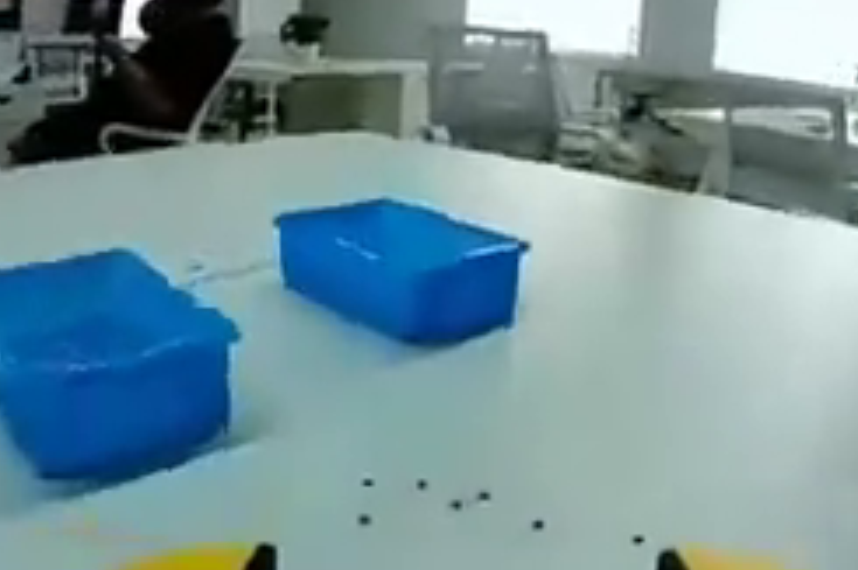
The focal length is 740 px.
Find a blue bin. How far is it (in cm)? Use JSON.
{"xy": [418, 274], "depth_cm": 45.9}
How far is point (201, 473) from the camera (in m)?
0.312
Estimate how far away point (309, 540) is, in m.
0.275
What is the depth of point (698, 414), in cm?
39.0
